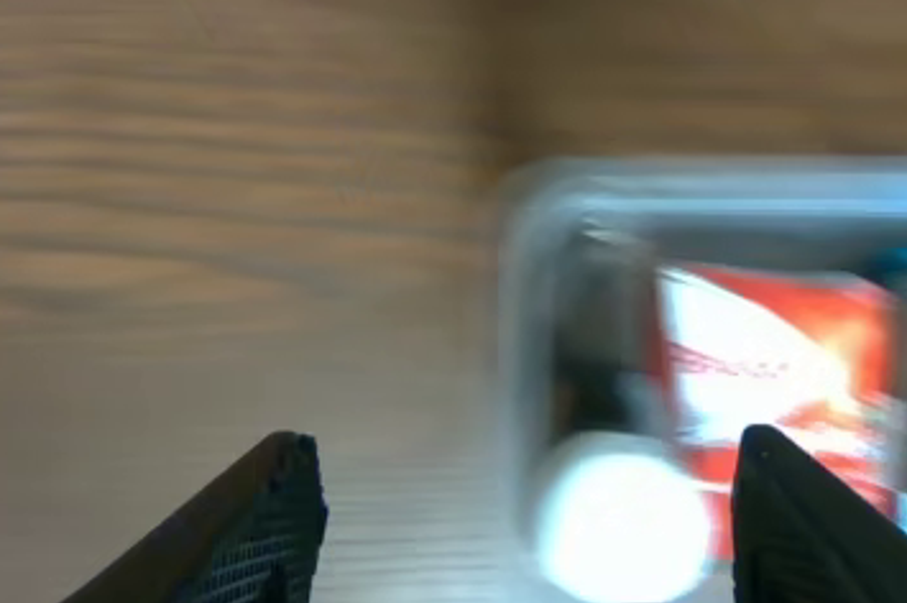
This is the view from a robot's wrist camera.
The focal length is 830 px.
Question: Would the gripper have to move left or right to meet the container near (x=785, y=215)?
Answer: Going by the photo, right.

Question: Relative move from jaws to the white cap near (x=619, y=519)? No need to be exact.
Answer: 1 inch to the right, 5 inches down and 4 inches forward.

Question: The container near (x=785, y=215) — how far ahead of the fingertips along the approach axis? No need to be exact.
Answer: 7 inches.

